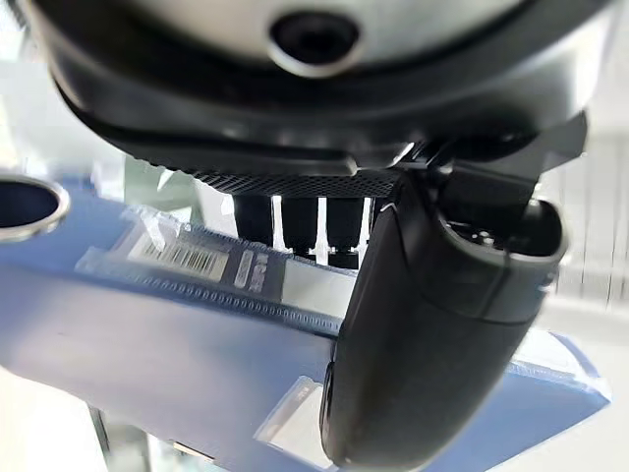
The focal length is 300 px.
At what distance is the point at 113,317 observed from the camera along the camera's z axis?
0.102m

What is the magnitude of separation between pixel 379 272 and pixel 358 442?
55 mm

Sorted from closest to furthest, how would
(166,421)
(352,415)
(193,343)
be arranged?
(352,415)
(193,343)
(166,421)

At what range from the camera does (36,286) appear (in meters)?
0.100

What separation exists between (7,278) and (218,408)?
91mm

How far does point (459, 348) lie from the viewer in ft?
0.205

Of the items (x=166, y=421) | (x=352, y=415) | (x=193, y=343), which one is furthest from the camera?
(x=166, y=421)

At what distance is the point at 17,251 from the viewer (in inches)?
4.03

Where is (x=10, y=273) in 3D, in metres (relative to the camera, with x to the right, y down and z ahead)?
(-0.108, 0.009, 0.099)

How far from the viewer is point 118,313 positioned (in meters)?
0.101

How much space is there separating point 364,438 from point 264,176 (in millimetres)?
77

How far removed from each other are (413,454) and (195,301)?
8.2 cm

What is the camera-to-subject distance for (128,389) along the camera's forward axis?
0.415 feet

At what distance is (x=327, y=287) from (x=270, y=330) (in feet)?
0.081

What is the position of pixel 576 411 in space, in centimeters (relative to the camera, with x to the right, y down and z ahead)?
(9.9, 6.6, 11.7)

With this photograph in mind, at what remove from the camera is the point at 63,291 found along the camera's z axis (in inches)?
3.90

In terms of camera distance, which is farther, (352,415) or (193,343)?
(193,343)

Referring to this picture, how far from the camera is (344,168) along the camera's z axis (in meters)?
0.064

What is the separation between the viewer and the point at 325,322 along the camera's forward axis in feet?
0.323

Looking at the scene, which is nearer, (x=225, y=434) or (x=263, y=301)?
(x=263, y=301)

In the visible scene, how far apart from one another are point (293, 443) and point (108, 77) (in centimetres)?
15.2

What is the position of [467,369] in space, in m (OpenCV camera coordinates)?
(0.030, 0.027, 0.065)

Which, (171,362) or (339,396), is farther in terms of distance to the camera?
(171,362)
